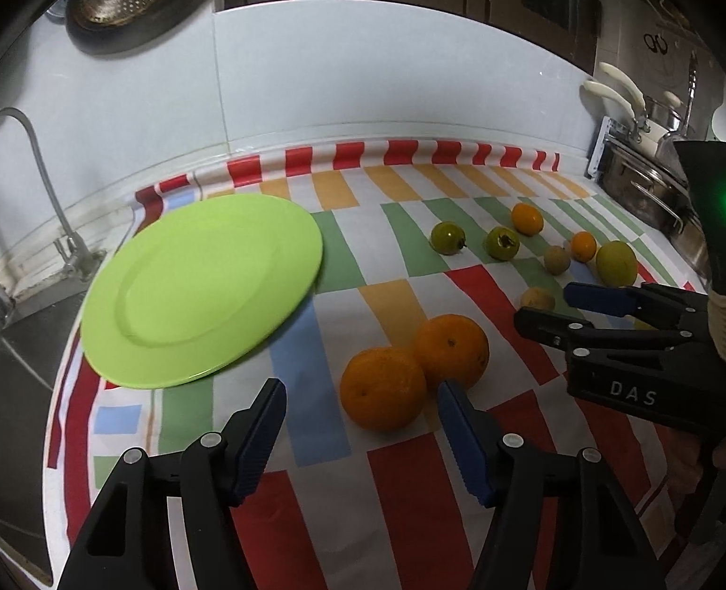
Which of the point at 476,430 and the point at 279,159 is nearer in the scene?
the point at 476,430

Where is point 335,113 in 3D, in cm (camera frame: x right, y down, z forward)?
(-3.6, -24.0, 32.6)

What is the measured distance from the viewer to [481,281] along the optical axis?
214mm

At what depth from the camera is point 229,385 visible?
0.15m

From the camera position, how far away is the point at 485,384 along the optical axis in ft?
0.50

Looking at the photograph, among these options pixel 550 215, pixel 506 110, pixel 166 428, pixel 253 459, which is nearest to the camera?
pixel 253 459

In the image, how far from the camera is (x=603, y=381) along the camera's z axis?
79mm

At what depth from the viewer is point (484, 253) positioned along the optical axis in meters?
0.24

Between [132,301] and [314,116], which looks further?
[314,116]

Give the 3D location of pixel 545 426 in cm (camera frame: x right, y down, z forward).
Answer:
(10.6, 7.5, 13.0)

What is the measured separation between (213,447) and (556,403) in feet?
0.59

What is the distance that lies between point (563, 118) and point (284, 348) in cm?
63.1

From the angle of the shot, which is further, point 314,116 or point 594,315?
point 314,116

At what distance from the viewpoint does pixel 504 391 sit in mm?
148

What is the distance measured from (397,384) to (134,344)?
0.580 ft

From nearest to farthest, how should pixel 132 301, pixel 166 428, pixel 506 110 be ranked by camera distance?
pixel 166 428, pixel 132 301, pixel 506 110

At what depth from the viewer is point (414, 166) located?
1.239ft

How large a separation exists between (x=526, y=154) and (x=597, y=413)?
1.484 ft

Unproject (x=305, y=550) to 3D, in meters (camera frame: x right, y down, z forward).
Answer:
(-0.025, 0.113, 0.089)

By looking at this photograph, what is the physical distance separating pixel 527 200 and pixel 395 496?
381mm

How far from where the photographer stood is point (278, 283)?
7.51 inches

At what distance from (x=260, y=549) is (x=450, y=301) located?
191mm

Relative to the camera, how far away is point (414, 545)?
0.302 feet
